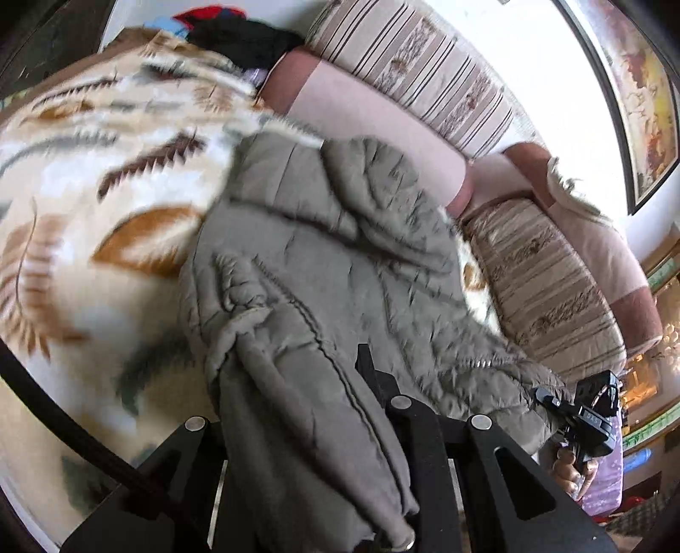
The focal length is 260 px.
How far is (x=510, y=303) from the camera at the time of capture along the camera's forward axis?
2.241 ft

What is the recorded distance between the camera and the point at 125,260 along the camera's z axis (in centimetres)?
19.0

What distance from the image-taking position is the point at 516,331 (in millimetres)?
630

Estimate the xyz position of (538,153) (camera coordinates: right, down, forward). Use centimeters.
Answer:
(86.2, -56.5, 77.5)

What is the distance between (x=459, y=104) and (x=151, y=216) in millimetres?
900

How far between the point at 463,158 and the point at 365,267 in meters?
0.772

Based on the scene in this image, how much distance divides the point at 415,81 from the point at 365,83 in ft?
0.507

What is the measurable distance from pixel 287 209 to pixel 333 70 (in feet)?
1.829

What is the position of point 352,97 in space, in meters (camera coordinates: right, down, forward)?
(0.039, -0.517, 0.588)

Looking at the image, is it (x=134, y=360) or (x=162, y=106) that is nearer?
(x=134, y=360)

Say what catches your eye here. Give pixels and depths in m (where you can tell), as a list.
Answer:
- leaf-patterned blanket (85, 179)
- pink bolster (374, 127): 0.645 m
- large grey-green quilted jacket (322, 264): 0.317 m

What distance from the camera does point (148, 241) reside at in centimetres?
21.9

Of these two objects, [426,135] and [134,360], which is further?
[426,135]

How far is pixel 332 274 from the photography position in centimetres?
31.8

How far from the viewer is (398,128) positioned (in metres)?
0.665

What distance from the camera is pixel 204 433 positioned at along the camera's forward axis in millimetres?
66

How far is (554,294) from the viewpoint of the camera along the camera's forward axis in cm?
56.7

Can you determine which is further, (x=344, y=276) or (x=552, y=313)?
(x=552, y=313)
